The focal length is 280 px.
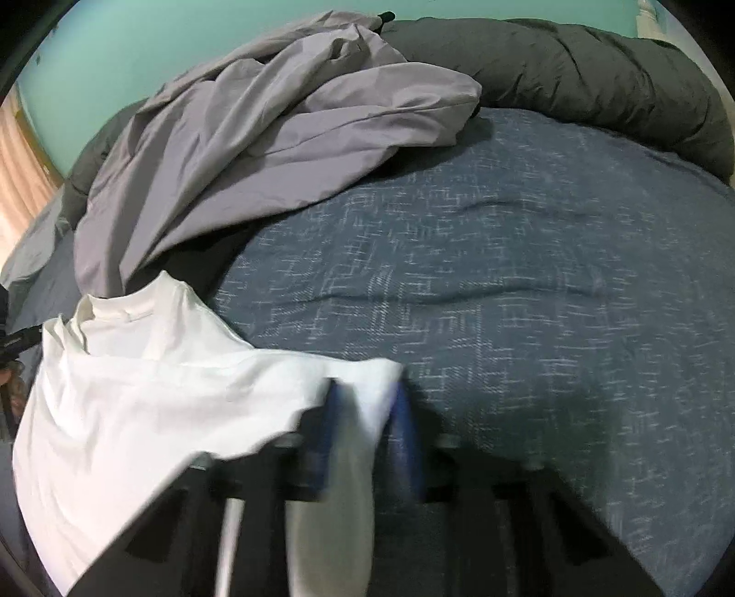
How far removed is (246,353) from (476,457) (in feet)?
0.382

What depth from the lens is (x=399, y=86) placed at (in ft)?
0.647

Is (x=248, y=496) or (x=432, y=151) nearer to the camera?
(x=248, y=496)

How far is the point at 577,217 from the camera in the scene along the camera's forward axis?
0.526 ft

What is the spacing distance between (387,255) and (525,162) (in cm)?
18.9

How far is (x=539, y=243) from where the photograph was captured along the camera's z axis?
0.154m

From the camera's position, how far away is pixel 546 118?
0.910 ft

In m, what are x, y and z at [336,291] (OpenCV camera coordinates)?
(-0.018, -0.014, 0.159)

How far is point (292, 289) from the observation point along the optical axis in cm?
17.0

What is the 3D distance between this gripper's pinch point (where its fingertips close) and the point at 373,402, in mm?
18

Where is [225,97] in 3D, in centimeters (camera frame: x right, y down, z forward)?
(-15.4, -23.7, 20.8)

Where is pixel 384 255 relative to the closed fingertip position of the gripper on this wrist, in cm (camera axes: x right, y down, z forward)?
(0.9, -7.4, 4.0)

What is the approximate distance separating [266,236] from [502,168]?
8.48 inches

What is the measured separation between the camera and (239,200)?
207mm

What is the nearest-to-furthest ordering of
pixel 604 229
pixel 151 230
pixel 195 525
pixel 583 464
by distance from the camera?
pixel 195 525 → pixel 583 464 → pixel 604 229 → pixel 151 230

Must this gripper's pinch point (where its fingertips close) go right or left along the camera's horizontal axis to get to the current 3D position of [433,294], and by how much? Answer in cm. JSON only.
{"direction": "right", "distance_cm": 3.4}

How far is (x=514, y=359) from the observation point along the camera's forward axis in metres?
0.120

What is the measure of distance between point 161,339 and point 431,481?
17.3 cm

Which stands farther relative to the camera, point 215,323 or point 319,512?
point 215,323

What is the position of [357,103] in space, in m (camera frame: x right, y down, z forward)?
(-0.010, -0.192, 0.202)

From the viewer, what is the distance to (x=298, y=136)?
212mm

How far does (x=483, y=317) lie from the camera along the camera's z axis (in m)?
0.136

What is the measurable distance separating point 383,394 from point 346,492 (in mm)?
44

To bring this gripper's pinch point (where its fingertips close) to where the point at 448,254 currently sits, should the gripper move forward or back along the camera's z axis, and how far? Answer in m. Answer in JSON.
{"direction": "forward", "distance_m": 0.032}

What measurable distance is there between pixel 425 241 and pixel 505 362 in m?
0.090

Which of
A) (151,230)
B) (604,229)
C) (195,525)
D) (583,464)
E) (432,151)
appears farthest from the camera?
(432,151)

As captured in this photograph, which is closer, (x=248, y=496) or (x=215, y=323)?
(x=248, y=496)
